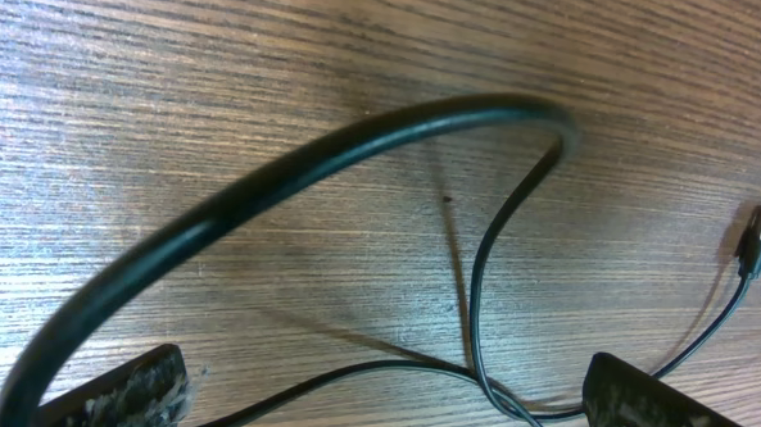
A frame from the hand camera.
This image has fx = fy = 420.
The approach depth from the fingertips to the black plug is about 95 mm.
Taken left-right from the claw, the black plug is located 168 mm right.
